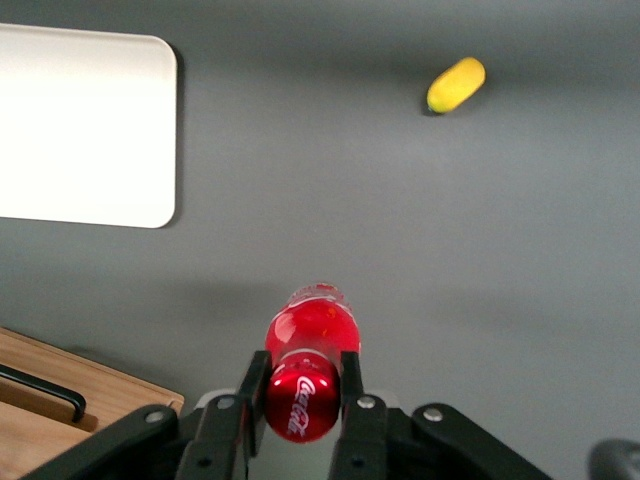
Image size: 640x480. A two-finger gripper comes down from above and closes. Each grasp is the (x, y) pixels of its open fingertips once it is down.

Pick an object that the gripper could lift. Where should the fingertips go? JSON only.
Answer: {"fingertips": [[438, 69], [465, 107]]}

